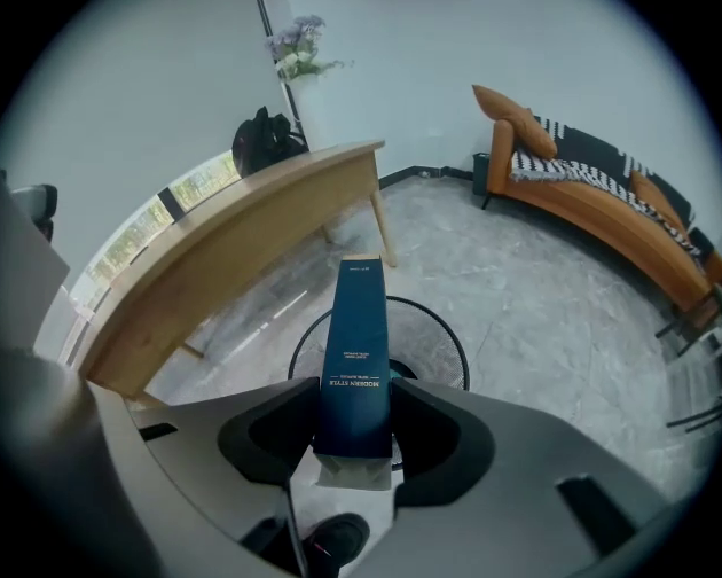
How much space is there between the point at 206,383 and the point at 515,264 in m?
1.38

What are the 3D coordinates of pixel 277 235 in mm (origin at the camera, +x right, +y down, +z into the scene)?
(-142, -93, 273)

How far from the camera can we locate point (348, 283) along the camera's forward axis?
0.14 meters

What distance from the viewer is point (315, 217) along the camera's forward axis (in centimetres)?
32.4

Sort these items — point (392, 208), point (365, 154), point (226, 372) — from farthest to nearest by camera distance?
point (392, 208) → point (226, 372) → point (365, 154)

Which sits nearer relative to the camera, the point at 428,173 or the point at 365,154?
the point at 365,154

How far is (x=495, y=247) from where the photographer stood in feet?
2.31

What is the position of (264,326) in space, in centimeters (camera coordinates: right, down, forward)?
(-39.0, 14.9, 63.2)

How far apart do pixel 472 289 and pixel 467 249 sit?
0.809 feet

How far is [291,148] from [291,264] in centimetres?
60.7

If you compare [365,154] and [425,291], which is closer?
[365,154]

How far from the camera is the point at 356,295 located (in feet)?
0.43

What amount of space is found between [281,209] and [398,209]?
3.292ft

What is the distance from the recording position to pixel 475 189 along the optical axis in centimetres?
111.4

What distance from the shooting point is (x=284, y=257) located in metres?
0.94

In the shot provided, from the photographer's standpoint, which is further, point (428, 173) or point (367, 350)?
point (428, 173)

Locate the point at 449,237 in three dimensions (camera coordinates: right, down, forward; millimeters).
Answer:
(444, -256, 799)

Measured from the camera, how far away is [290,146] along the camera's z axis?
0.69 meters

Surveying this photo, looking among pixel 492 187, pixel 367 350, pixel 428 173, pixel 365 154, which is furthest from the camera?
pixel 428 173

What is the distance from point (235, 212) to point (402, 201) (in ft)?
3.99

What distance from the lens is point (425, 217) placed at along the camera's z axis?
0.97 meters

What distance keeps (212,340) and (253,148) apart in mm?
923

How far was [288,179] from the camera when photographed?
0.735ft
